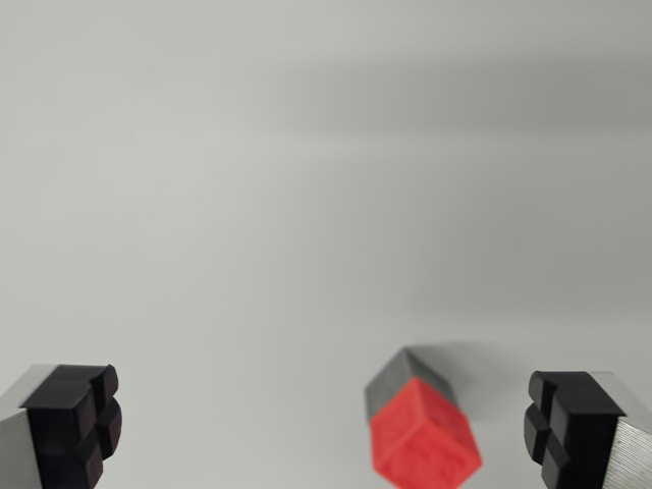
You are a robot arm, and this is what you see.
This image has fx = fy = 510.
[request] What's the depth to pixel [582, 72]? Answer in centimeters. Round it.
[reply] 38 cm
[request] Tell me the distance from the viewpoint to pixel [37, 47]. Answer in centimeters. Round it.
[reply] 39 cm
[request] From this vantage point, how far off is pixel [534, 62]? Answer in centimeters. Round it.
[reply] 38 cm
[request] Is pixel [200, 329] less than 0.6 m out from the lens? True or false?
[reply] true
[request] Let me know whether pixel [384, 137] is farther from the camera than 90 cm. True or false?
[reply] false
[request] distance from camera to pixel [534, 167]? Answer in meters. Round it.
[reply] 0.40 m
